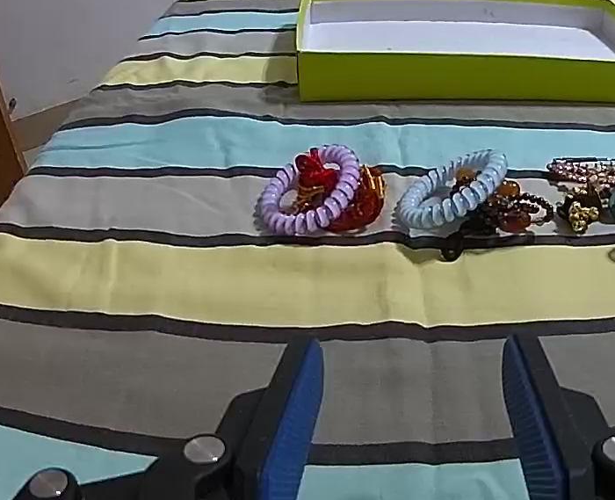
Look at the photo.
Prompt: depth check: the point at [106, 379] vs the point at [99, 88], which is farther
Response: The point at [99, 88].

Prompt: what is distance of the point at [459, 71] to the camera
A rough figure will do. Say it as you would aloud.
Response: Thirty-one centimetres.

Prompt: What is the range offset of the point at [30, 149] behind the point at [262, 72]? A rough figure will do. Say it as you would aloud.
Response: Ninety-five centimetres.

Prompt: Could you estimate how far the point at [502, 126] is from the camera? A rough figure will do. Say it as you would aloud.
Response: Thirty-one centimetres.

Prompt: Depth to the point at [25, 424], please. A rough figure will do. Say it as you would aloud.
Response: Eighteen centimetres.

